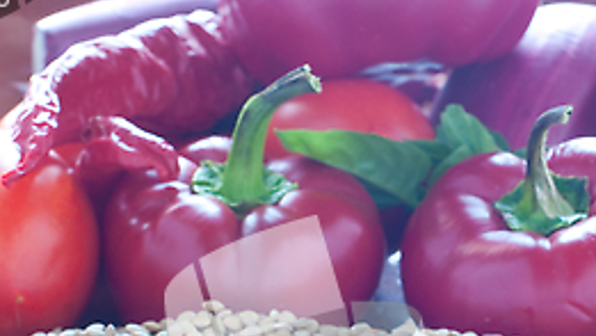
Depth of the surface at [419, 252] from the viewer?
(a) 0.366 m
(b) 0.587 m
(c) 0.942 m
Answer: (a)
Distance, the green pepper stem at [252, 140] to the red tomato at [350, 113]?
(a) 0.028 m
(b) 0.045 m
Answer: (b)
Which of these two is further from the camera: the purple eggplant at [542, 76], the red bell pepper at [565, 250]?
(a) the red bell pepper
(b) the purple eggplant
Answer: (b)
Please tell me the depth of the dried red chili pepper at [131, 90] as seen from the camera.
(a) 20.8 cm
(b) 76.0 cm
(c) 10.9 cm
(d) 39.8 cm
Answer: (d)
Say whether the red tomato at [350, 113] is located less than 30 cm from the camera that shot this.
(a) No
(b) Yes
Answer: (a)
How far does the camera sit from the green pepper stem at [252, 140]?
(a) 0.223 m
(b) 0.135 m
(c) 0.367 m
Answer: (c)
